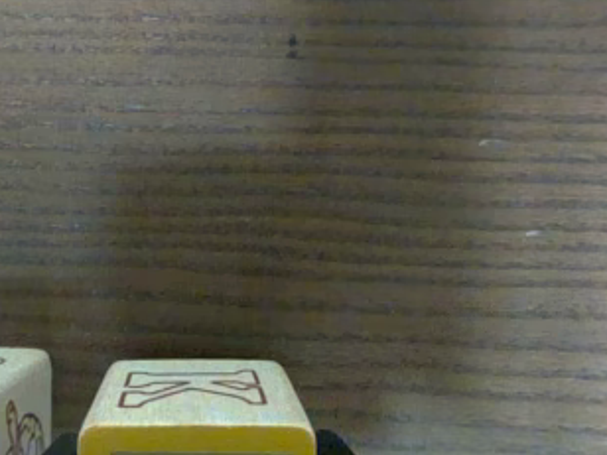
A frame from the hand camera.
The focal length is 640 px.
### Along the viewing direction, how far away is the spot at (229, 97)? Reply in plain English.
From the lens, the spot at (229, 97) is about 115 mm away.

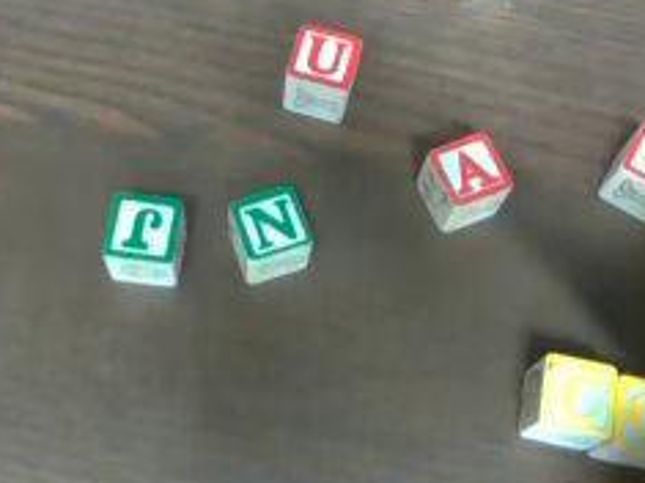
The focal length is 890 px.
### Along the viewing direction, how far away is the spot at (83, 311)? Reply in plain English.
From the lens, the spot at (83, 311) is about 385 mm away.

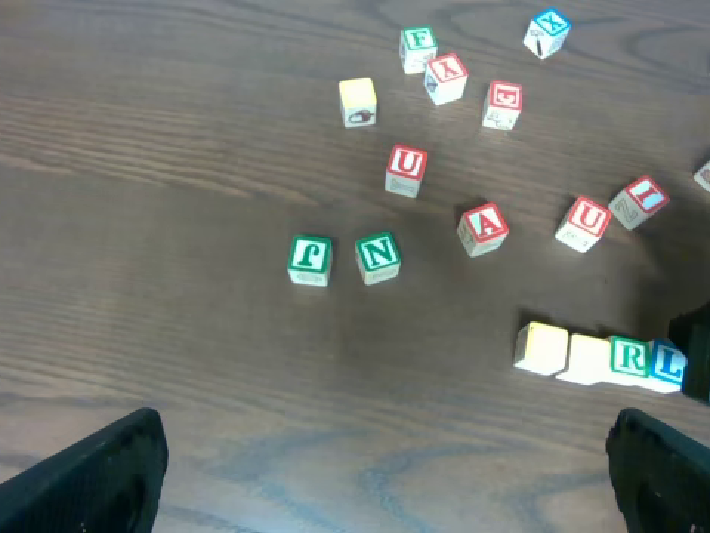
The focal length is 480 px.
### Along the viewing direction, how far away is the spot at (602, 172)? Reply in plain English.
From the lens, the spot at (602, 172) is about 438 mm away.

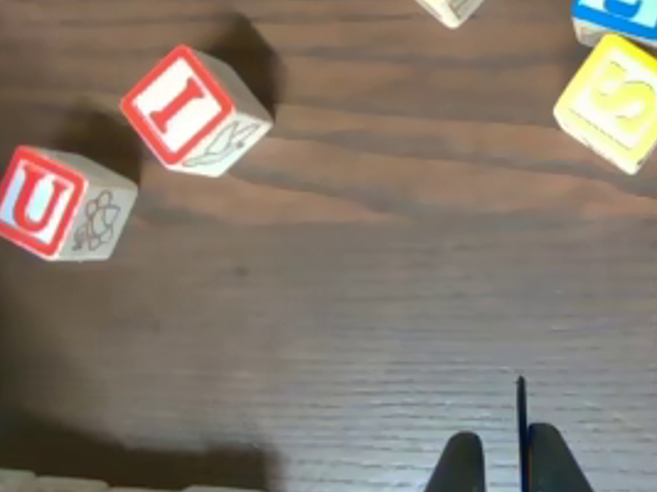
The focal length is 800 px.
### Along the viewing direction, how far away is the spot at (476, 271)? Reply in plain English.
From the lens, the spot at (476, 271) is about 263 mm away.

